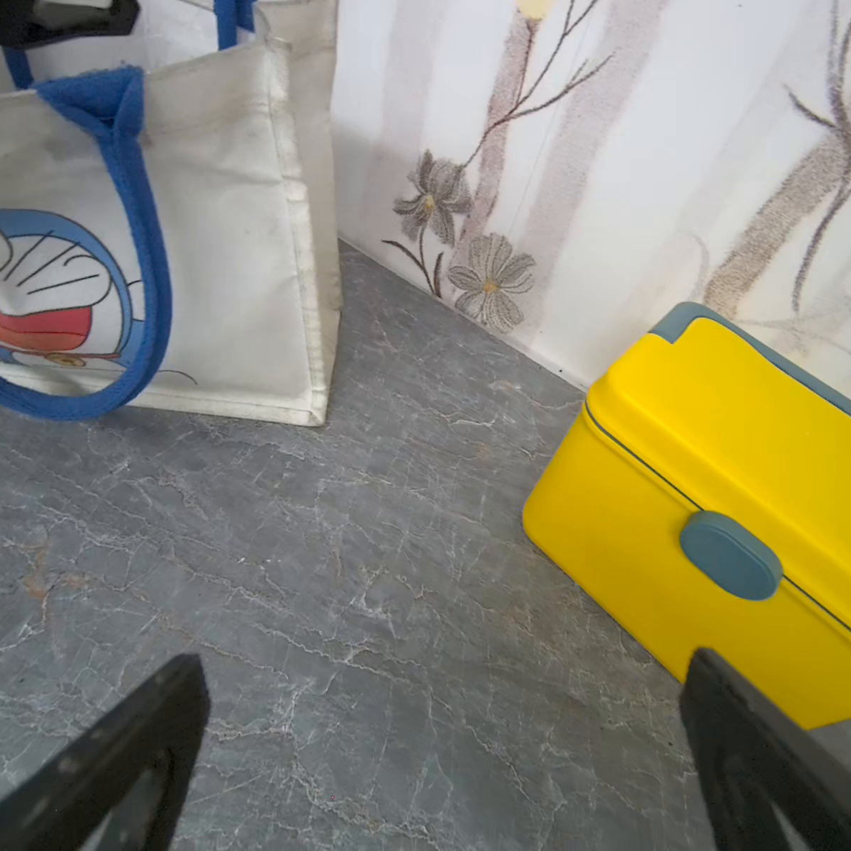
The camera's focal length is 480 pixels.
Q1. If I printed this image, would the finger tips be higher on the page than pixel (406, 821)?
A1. Yes.

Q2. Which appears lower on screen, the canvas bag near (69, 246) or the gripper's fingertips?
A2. The gripper's fingertips.

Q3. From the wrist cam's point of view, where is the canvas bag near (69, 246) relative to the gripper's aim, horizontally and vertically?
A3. Left 0.179 meters and up 0.052 meters.

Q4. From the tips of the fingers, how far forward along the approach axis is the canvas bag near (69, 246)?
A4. Around 0.176 meters.

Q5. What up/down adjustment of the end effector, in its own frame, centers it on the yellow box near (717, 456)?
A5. Down 0.038 meters.

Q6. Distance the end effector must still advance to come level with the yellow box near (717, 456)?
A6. Around 0.146 meters.

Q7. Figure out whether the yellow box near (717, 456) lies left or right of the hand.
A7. Right.

